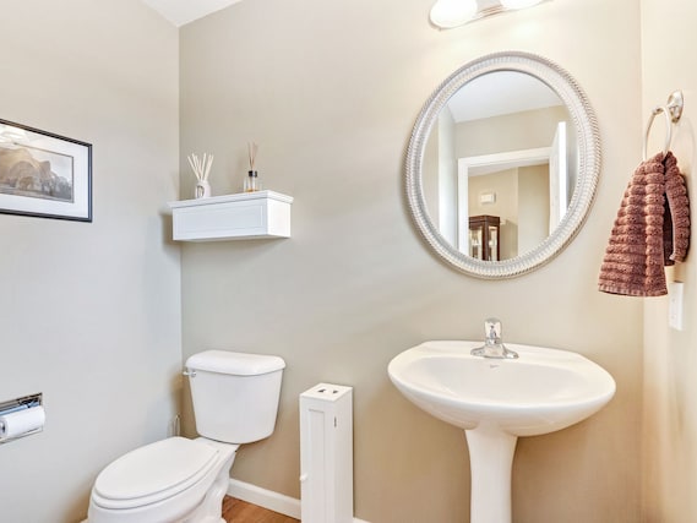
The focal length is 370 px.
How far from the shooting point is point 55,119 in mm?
1608

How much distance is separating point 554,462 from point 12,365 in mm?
2053

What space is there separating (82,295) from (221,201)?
74cm

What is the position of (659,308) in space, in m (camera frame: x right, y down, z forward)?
(0.91, 0.14, 1.08)

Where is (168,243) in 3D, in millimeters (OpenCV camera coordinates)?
(-1004, -102, 2084)

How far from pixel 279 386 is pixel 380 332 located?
0.59 meters

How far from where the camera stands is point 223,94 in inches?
79.3

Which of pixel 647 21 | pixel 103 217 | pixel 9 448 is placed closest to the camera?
pixel 647 21

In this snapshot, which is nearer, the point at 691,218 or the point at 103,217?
the point at 691,218

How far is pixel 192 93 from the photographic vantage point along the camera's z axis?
2110 millimetres

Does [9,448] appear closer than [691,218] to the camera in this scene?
No

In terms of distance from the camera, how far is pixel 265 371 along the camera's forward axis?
5.60 ft

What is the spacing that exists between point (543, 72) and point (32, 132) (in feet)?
6.55

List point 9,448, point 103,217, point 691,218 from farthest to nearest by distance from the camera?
point 103,217, point 9,448, point 691,218

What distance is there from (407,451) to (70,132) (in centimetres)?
200

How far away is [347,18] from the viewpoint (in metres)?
1.68

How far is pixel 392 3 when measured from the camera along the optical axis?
157 cm

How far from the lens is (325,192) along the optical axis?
1.72 metres

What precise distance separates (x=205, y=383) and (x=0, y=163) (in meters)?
1.20

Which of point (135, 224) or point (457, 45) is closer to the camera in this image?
point (457, 45)

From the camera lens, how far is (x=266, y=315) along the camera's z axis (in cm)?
188

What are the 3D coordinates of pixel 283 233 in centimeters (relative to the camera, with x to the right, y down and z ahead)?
(-31, -13, 176)

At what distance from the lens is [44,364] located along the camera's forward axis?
155 centimetres
